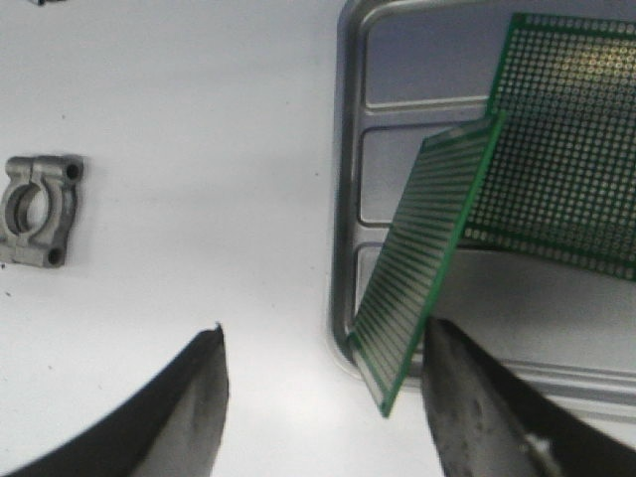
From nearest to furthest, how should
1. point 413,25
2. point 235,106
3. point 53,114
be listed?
point 413,25 → point 235,106 → point 53,114

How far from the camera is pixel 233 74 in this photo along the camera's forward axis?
21.5 centimetres

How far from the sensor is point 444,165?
13.8 cm

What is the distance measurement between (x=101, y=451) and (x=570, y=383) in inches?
5.48

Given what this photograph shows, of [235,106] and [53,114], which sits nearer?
[235,106]

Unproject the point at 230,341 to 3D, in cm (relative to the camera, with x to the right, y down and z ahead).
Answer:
(-3.5, 4.7, 20.1)

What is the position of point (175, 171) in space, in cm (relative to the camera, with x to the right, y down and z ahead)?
(-6.3, -2.5, 22.0)

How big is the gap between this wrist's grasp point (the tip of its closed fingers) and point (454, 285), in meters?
0.071

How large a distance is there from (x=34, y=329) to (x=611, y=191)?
250mm

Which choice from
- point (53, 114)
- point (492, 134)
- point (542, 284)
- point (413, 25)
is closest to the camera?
point (492, 134)

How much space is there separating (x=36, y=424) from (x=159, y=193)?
123mm

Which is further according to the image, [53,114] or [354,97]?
[53,114]

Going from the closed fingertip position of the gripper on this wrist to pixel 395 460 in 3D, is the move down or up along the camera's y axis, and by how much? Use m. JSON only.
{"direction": "down", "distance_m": 0.050}

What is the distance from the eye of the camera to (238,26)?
0.712 ft

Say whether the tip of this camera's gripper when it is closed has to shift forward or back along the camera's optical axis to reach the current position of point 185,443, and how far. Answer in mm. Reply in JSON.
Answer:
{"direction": "back", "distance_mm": 32}

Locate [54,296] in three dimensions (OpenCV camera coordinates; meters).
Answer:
(-0.124, 0.033, 0.236)

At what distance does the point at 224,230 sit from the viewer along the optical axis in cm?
20.8

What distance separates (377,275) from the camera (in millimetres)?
168

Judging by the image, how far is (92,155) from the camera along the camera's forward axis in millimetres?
237

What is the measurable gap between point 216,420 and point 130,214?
0.478 feet

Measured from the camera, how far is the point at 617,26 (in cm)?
16.1

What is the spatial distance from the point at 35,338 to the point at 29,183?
0.074 meters

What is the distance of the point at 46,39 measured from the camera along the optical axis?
25.8cm

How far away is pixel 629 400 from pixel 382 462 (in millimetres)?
82

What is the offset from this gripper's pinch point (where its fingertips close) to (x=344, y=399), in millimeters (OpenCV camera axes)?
(8, 32, 65)

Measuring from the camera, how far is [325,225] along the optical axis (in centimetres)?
19.3

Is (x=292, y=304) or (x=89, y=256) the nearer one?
(x=292, y=304)
